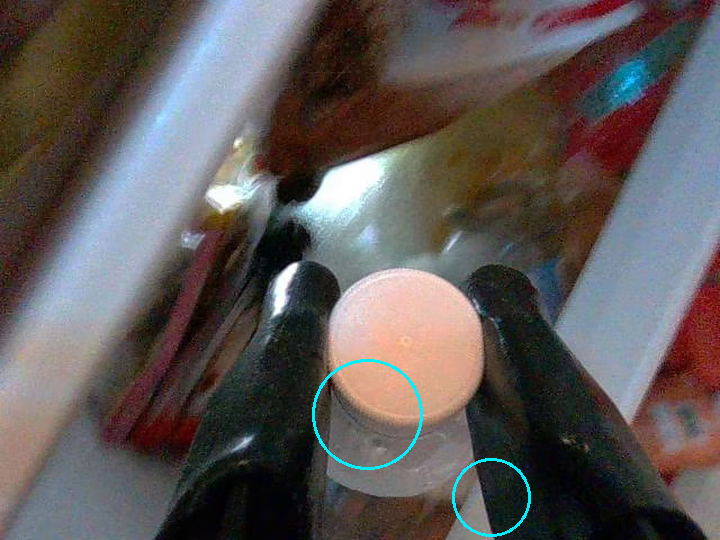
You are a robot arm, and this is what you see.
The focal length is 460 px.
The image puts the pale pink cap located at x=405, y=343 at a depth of 0.08 m.
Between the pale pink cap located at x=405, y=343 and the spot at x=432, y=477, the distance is 0.04 m.
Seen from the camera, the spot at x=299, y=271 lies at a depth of 0.09 m.
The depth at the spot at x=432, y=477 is 0.10 m.
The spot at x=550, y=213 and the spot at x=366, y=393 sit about 0.26 m from each other.
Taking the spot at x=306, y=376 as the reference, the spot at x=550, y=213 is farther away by 0.23 m.
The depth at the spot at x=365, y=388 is 0.08 m.
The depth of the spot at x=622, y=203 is 0.17 m.
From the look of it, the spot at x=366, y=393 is 0.08 m from the camera.
